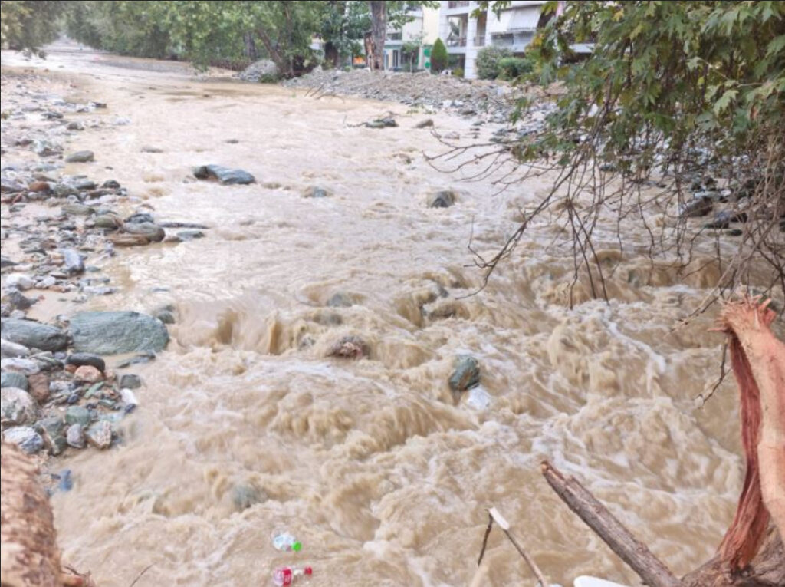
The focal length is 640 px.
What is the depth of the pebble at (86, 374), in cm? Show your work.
Edges: (73, 374), (103, 375)
Actual size ≈ 19.2 cm
Size in the image = √((103 - 73)² + (375 - 374)²) = 30 px
Depth = focal length · actual size / size in the image = 640 · 19.2 / 30 = 409.6 cm
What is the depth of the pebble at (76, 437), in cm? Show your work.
Edges: (75, 423), (75, 448)
Actual size ≈ 13.8 cm
Size in the image = 448 - 423 = 25 px
Depth = focal length · actual size / size in the image = 640 · 13.8 / 25 = 353.3 cm
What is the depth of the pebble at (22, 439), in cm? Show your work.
Edges: (6, 429), (42, 450)
Actual size ≈ 22.2 cm
Size in the image = √((42 - 6)² + (450 - 429)²) = 42 px
Depth = focal length · actual size / size in the image = 640 · 22.2 / 42 = 338.3 cm
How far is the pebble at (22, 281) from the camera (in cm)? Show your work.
Edges: (6, 278), (34, 285)
Actual size ≈ 23.7 cm
Size in the image = √((34 - 6)² + (285 - 278)²) = 29 px
Depth = focal length · actual size / size in the image = 640 · 23.7 / 29 = 523.0 cm
